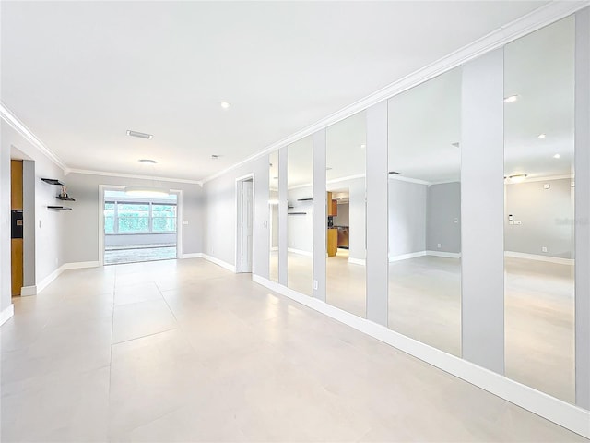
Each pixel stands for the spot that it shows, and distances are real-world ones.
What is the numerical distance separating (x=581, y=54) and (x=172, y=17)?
2.52m

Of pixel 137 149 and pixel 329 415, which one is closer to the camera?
pixel 329 415

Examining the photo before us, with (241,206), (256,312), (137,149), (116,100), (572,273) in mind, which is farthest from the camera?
(241,206)

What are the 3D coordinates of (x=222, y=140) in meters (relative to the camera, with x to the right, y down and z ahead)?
(-1.21, -1.35, 4.30)

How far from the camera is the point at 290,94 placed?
273 centimetres

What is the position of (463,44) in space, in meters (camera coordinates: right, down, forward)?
(1.26, -1.33, 1.93)

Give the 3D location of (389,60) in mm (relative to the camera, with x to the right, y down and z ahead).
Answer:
(785, -1336, 2131)

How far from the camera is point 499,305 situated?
1875 millimetres

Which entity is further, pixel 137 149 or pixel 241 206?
pixel 241 206

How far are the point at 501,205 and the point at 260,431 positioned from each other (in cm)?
222

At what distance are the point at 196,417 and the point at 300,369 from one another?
0.86 m

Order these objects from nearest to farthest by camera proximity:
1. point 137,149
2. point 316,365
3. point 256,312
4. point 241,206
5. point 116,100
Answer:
point 316,365, point 116,100, point 256,312, point 137,149, point 241,206

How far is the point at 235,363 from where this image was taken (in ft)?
7.43

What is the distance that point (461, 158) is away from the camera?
2.10 metres

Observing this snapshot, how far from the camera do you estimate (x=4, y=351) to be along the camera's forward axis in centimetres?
242

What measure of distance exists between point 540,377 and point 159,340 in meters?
3.26

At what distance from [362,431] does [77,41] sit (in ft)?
10.7

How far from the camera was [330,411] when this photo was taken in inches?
66.7

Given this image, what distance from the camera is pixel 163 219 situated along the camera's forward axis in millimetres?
14094

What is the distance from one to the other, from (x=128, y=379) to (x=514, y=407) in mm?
2808

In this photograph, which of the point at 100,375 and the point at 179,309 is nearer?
the point at 100,375

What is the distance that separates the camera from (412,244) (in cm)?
274

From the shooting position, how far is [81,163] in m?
5.99
